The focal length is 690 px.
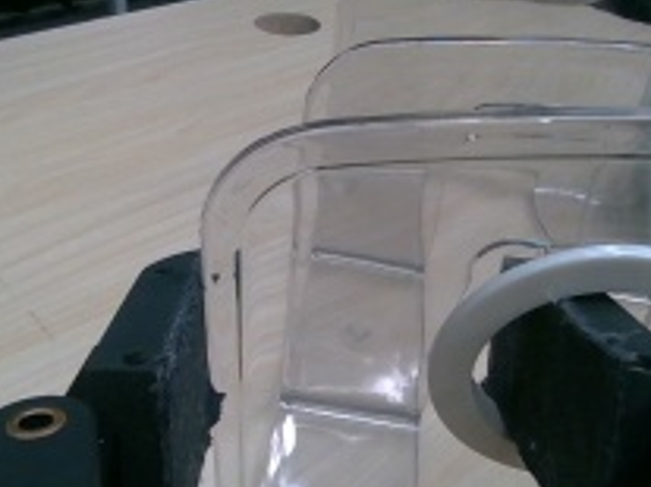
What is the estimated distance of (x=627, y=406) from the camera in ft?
0.233

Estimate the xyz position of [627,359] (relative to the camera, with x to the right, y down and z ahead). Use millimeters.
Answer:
(31, 12, 72)

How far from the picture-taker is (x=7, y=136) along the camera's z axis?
1.169 ft

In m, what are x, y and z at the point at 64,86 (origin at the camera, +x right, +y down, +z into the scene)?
(-0.158, -0.095, 0.408)

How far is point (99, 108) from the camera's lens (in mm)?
387

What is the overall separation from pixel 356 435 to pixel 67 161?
213 mm

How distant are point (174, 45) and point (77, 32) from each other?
0.235 ft

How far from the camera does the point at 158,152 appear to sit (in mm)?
353

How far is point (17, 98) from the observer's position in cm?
38.9

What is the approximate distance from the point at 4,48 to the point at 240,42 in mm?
158

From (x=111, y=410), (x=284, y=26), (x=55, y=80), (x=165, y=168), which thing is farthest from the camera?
(x=284, y=26)

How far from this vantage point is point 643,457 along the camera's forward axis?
0.073 meters

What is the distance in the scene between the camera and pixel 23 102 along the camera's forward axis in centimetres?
38.7

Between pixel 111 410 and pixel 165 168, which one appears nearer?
pixel 111 410

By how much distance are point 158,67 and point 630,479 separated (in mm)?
413

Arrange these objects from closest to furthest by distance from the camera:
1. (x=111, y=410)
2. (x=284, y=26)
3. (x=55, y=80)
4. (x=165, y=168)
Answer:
1. (x=111, y=410)
2. (x=165, y=168)
3. (x=55, y=80)
4. (x=284, y=26)

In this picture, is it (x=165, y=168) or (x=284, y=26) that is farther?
(x=284, y=26)

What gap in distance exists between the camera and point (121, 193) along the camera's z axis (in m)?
0.321

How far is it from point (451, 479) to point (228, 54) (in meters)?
0.339

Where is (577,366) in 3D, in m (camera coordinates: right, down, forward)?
(0.029, 0.014, 0.080)

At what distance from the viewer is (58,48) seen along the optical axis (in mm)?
450
